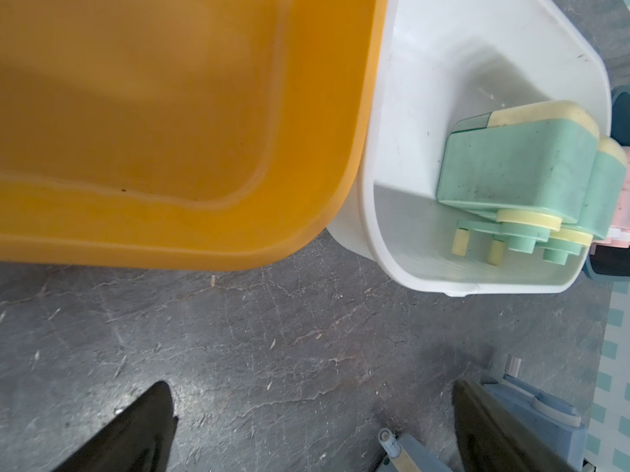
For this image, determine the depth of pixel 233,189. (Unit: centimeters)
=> Somewhere near 15 centimeters.
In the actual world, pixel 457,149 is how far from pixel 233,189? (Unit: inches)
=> Estimated: 7 inches.
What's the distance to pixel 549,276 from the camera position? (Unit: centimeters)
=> Somewhere near 23 centimeters.
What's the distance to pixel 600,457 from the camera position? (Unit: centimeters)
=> Close to 58 centimeters.
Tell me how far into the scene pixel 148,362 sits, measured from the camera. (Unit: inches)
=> About 6 inches.
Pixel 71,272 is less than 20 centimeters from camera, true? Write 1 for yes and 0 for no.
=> 1
